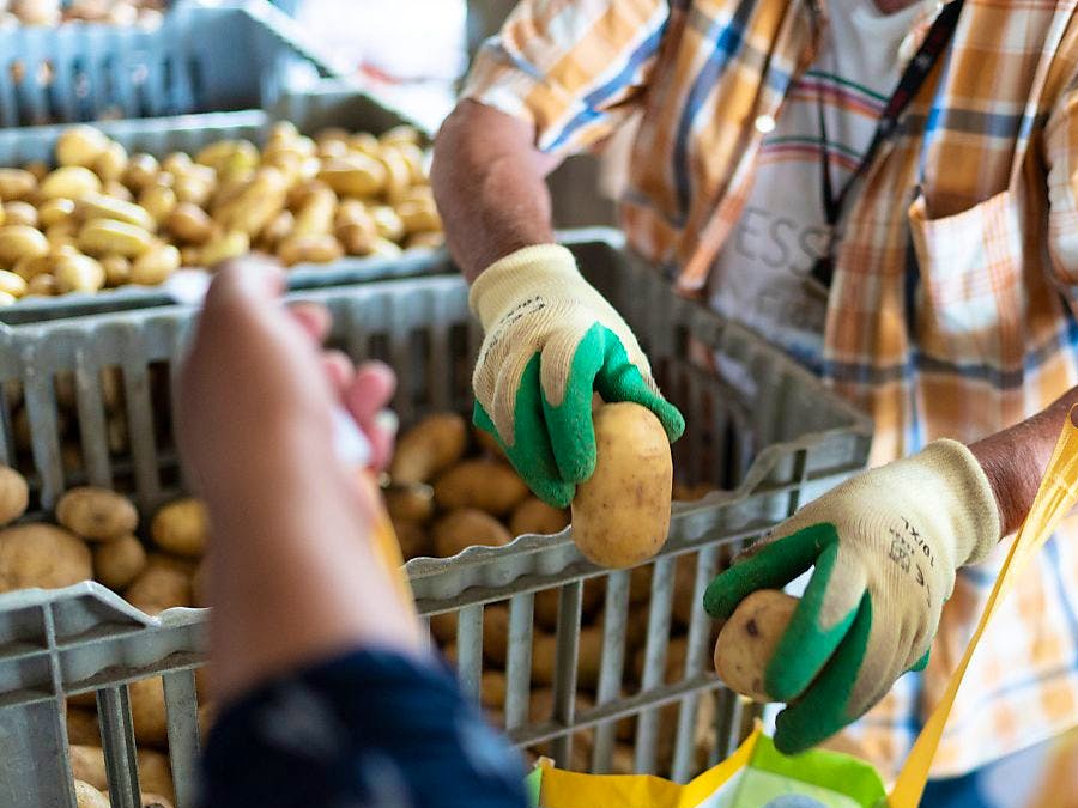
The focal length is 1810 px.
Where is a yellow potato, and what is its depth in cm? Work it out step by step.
Pixel: (624, 490)
Edges: (615, 566), (635, 404)
Apparent size = √((635 - 615)² + (566 - 404)²) = 163 px
Real size ≈ 9.5 cm
Distance from the camera = focal length · real size / apparent size = 1810 · 9.5 / 163 = 105.5 cm
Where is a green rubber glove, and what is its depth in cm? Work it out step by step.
Pixel: (864, 584)
Edges: (775, 737), (968, 450)
Apparent size = √((968 - 775)² + (737 - 450)²) = 346 px
Real size ≈ 18.5 cm
Distance from the camera = focal length · real size / apparent size = 1810 · 18.5 / 346 = 96.8 cm
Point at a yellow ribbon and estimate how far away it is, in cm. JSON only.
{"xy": [1028, 546], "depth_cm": 101.5}
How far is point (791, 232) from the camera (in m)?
1.434
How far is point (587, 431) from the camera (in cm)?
102.9
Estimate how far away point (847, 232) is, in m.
1.386
